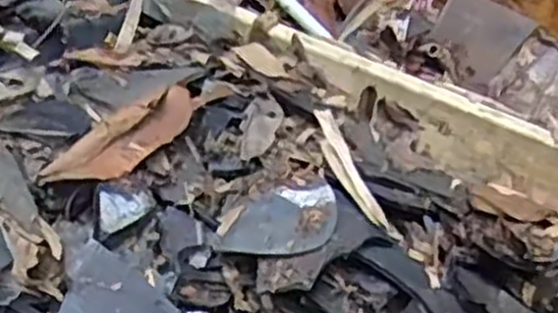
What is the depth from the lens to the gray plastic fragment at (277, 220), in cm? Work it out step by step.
Opposite edges: (217, 237), (336, 225)
Actual span across the line of sight ≈ 9.9 cm
Span in the image = √((336 - 217)² + (237 - 225)²) = 120 px
Focal length ≈ 790 px
Depth = focal length · actual span / span in the image = 790 · 9.9 / 120 = 65.2 cm
